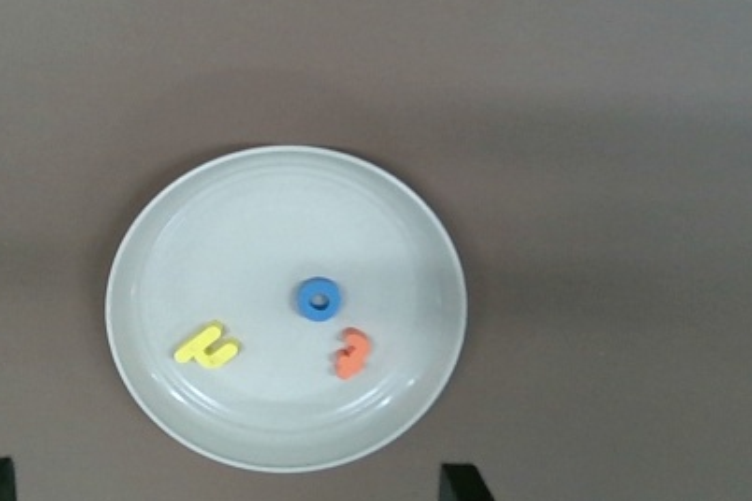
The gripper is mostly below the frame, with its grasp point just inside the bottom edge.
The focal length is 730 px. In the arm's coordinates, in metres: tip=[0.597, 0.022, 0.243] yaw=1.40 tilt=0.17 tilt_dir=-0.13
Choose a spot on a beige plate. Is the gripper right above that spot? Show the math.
Beige plate: at (240, 215)
Going straight down, the gripper lands at: (253, 199)
Gap right in the picture ≈ -0.008 m
Gap up in the picture ≈ -0.009 m
Picture right, in the arm's axes = (cos(yaw), sin(yaw)) = (cos(1.40), sin(1.40)) = (0.170, 0.985)
Picture up, in the arm's axes = (-sin(yaw), cos(yaw)) = (-0.985, 0.170)
Move = gap right × picture right + gap up × picture up = -0.008 × (0.170, 0.985) + (-0.009) × (-0.985, 0.170) = (0.008, -0.009) m
Target = tip + move = (0.597, 0.022) + (0.008, -0.009) = (0.605, 0.013) m
Distance to move = √(0.008² + (-0.009)²) = 0.012 m
Lined up (within 0.02 m)? 0.012 < 0.02, so yes
